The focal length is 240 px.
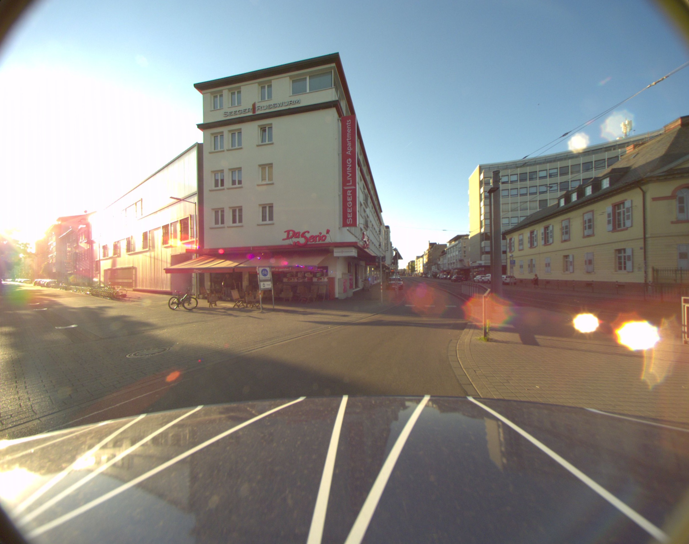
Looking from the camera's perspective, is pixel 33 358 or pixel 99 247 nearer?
pixel 33 358

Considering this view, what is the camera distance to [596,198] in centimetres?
2333

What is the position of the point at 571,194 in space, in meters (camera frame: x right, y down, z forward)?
(26.95, -9.58, 28.93)

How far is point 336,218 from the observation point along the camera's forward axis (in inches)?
622

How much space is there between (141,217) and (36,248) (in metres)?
15.3

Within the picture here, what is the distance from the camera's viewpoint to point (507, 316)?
28.8ft

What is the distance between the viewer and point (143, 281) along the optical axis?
2576cm

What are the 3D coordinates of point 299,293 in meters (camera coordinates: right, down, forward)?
(-2.64, 1.11, 13.89)

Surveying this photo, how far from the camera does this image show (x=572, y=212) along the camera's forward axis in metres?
27.3

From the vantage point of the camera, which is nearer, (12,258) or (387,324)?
(387,324)

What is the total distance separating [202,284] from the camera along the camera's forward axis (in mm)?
18290

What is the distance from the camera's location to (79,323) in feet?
33.2

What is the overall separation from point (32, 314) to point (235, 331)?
14541mm

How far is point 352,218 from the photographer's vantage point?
52.6ft

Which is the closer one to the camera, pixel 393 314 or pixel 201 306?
pixel 393 314

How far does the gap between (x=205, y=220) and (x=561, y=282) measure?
3855 centimetres

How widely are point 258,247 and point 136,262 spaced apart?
20.1 m

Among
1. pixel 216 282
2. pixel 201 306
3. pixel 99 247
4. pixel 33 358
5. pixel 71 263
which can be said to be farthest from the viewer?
pixel 71 263

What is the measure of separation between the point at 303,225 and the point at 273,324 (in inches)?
359

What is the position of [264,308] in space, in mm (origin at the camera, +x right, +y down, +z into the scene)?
(-4395, 1834, 13133)

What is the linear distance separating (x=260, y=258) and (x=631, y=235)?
98.3ft

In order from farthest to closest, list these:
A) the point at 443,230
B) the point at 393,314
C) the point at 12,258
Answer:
the point at 12,258, the point at 443,230, the point at 393,314

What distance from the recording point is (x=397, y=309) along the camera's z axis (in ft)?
39.4
